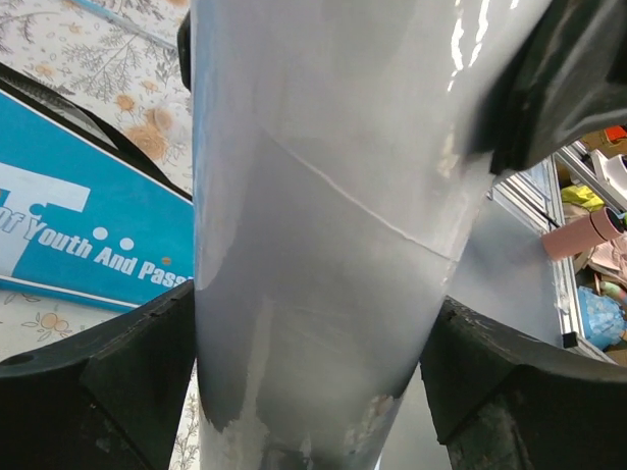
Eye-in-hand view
Which is closer to the camera if you compare the point at (77, 248) and the point at (89, 62)? -> The point at (77, 248).
Which is closer to the camera if you compare the point at (178, 136) and the point at (578, 452)? -> The point at (578, 452).
Which is closer to the camera if you compare the point at (577, 149) and the point at (261, 183)? -> The point at (261, 183).
Estimate the camera's range to the point at (297, 360). -> 8.7 centimeters.
What is the true 3D distance from the point at (578, 452) to the point at (261, 183)? -> 6.5 centimeters.
What's the as-the-crow-flies distance from the point at (77, 248) to the point at (577, 149)? -> 144.1 centimeters.
